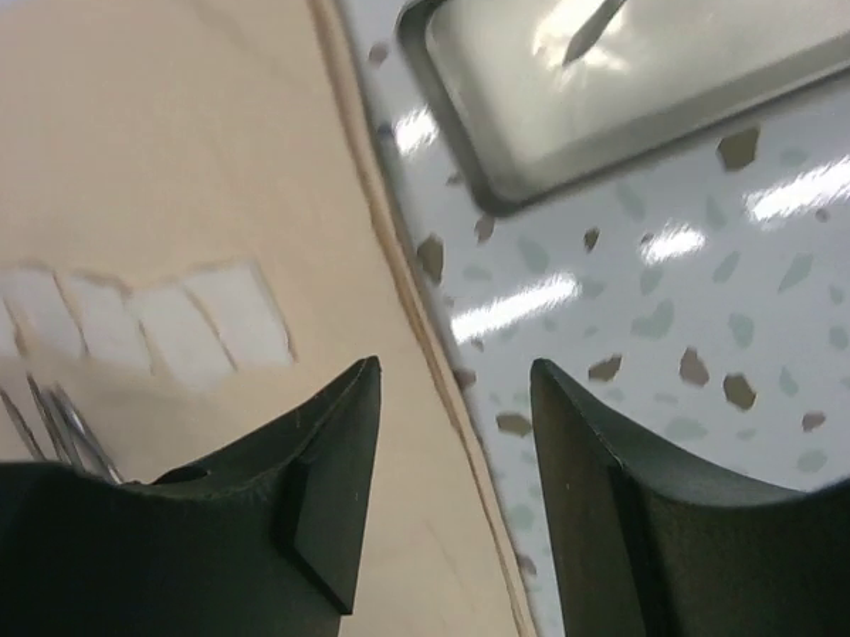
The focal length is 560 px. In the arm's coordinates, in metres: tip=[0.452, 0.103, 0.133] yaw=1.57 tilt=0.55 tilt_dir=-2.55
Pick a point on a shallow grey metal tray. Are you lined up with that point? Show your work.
Shallow grey metal tray: pixel (478, 169)
Spot straight below the gripper: (542, 241)
Gap right in the image: about -0.028 m
Gap up in the image: about 0.032 m
Image right, in the arm's axes = (cos(yaw), sin(yaw)) = (cos(1.57), sin(1.57)) = (0.001, 1.000)
Image up, in the arm's axes = (-sin(yaw), cos(yaw)) = (-1.000, 0.001)
Move = gap right * image right + gap up * image up = -0.028 * (0.001, 1.000) + 0.032 * (-1.000, 0.001) = (-0.032, -0.028) m
New position = tip + move = (0.452, 0.103) + (-0.032, -0.028) = (0.420, 0.075) m
Length of the move = sqrt((-0.032)^2 + (-0.028)^2) = 0.043 m
Lined up (within 0.02 m)? 0.043 >= 0.02, so no
